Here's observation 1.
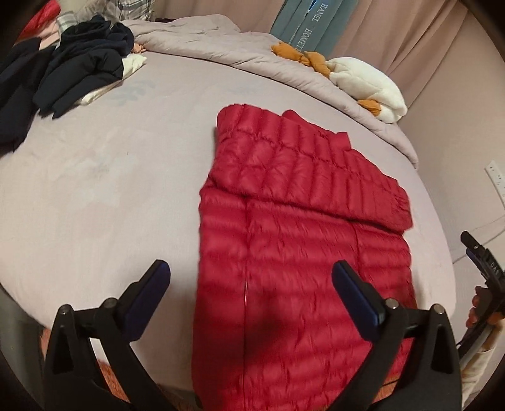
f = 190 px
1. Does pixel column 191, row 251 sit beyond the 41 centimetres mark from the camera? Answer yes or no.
No.
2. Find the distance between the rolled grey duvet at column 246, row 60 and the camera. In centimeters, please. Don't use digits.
Fifty-five centimetres.
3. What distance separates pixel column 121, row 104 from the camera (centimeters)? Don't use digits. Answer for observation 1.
Twenty-nine centimetres.
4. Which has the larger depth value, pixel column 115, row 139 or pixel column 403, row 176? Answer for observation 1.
Pixel column 403, row 176.
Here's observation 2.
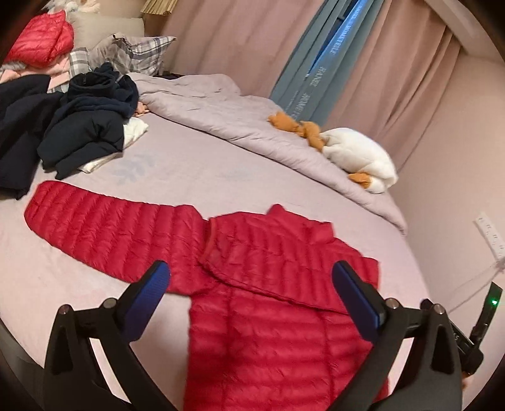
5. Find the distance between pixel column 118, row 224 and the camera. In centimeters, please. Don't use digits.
Twenty-six centimetres.
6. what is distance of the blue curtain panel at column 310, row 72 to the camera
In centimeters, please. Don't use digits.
One hundred seven centimetres.
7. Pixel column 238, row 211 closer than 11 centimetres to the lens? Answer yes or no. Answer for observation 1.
No.
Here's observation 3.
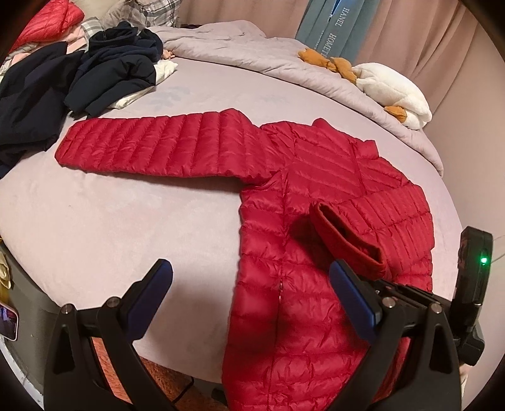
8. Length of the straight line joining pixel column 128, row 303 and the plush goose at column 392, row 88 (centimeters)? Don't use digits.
One hundred two centimetres.
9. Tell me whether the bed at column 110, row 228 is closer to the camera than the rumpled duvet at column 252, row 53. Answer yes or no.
Yes.
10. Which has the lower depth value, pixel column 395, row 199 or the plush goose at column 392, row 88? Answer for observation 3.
Pixel column 395, row 199.
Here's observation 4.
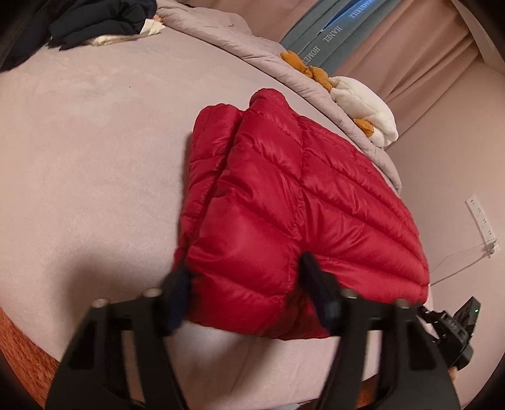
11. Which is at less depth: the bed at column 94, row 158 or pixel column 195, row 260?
Pixel column 195, row 260.
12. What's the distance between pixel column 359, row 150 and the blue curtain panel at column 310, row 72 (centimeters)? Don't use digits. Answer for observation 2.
Seventy-three centimetres.
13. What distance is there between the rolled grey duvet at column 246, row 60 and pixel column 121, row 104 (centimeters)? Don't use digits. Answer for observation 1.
Forty-seven centimetres.
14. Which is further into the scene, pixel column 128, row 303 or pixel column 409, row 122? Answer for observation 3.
Pixel column 409, row 122.
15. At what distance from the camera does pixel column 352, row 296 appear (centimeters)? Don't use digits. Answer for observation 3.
Eight centimetres.
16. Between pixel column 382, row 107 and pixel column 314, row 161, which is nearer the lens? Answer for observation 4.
Pixel column 314, row 161.
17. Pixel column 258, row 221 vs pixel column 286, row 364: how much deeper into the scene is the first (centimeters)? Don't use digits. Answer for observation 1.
Eight centimetres.
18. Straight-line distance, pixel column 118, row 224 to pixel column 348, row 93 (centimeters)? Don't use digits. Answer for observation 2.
One hundred forty-seven centimetres.
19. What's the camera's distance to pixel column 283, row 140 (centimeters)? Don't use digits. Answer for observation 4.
Thirteen centimetres.
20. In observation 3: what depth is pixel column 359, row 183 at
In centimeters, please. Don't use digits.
Thirty-three centimetres.
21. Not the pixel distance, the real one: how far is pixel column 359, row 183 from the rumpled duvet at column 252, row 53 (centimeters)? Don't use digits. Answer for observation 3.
Sixty-three centimetres.
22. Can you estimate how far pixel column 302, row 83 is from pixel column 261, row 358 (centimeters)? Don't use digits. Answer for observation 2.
One hundred forty-four centimetres.
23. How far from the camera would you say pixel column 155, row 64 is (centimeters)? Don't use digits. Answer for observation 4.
Twenty-three centimetres.
